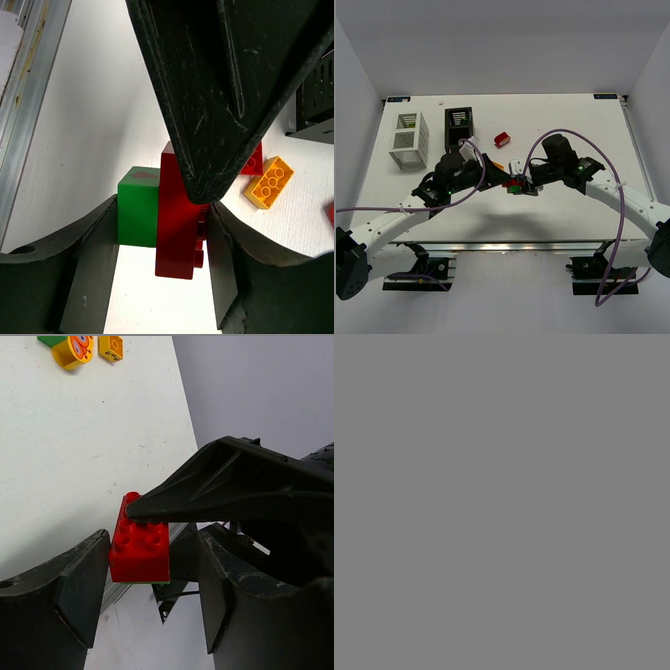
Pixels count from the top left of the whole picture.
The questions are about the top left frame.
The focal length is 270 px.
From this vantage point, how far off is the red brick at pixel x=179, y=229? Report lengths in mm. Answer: 129 mm.
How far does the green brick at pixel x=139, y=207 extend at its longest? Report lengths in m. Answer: 0.043 m.
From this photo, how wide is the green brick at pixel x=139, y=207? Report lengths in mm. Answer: 19 mm.
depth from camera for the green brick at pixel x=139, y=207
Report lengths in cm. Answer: 12.7 cm.
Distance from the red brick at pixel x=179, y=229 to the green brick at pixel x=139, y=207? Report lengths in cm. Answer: 2.2 cm.
